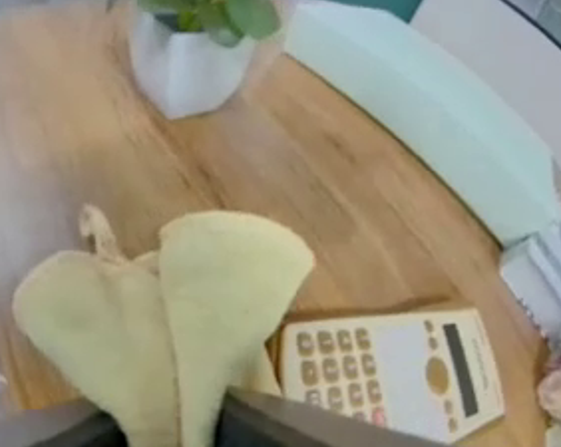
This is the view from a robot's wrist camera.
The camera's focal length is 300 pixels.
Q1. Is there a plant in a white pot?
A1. Yes, a green plant sits in a white pot.

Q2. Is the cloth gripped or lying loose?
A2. The cloth is gripped, bunched between the jaws.

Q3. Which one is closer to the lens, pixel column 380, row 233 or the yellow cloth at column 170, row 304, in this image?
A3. The yellow cloth at column 170, row 304

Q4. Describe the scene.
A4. A gripper holds a pale yellow cloth above a wooden surface. A calculator lies close by, with a potted plant and a long pale mint-green object farther back.

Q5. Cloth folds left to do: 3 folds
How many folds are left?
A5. There are 3 folds left to do.

